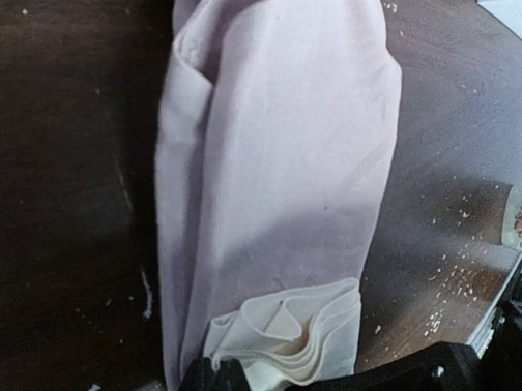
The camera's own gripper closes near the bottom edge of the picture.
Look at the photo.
Question: Project the fingertip-to-pink fabric at (281, 101) vector onto the approach axis: how long is it? Round it.
Answer: ~4 cm.

Question: For the next grasp on the pink fabric at (281, 101), shift left or shift right?
Answer: Right.

Question: To aim at the pink fabric at (281, 101), must I shift up or down in what my camera sees?
Answer: Up.

